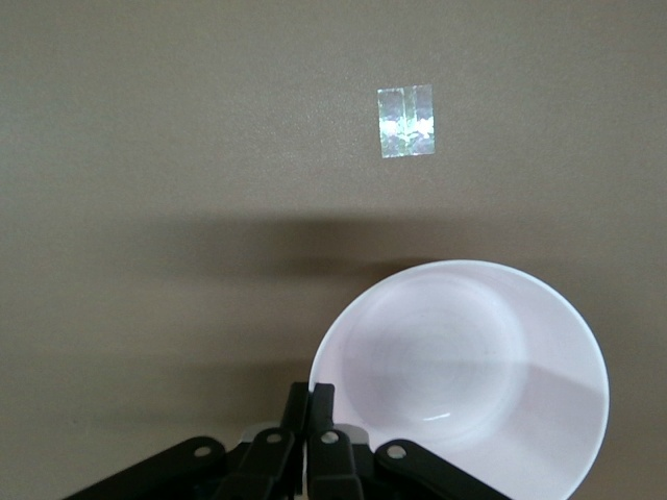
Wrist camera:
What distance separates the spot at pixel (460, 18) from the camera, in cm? 17.3 cm.
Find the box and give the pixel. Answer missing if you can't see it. missing
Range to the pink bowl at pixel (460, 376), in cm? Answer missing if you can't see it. 20.2 cm.
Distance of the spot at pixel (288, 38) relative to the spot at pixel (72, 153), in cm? 11.5 cm.
